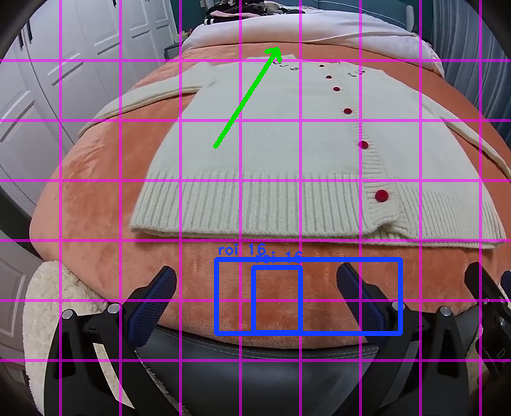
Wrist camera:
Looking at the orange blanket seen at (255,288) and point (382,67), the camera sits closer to the orange blanket seen at (255,288).
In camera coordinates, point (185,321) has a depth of 125 mm.
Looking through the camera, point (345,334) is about 110 mm away.
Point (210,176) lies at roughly 177 mm from the camera.
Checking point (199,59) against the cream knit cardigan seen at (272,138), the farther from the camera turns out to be point (199,59).
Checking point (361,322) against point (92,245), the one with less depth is point (361,322).
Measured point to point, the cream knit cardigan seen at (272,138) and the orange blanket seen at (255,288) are 154 mm apart.
